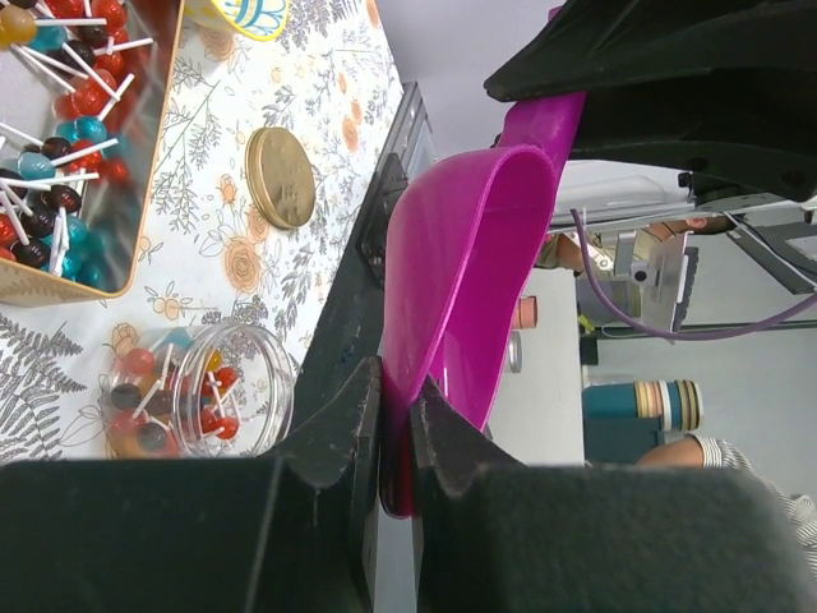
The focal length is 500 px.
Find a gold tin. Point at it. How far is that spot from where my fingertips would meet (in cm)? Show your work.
Where the fingertips would meet: at (393, 371), depth: about 14.9 cm
Gold tin: at (278, 169), depth: about 40.4 cm
Ahead = object depth - fingertip depth = 40.4 - 14.9 = 25.5 cm
Right of the fingertips: about -9.5 cm
Down from the fingertips: about -13.3 cm
Total distance = sqrt(ahead^2 + right^2 + down^2) = sqrt(25.5^2 + (-9.5)^2 + (-13.3)^2) = 30.3 cm
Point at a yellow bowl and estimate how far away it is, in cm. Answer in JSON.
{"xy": [259, 19], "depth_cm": 33.7}
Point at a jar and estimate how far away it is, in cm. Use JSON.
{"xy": [197, 390], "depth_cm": 27.3}
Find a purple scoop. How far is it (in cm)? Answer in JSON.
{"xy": [469, 224], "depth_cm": 12.9}
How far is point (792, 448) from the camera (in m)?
2.524
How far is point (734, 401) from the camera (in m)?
2.700
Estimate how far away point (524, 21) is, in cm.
69.3
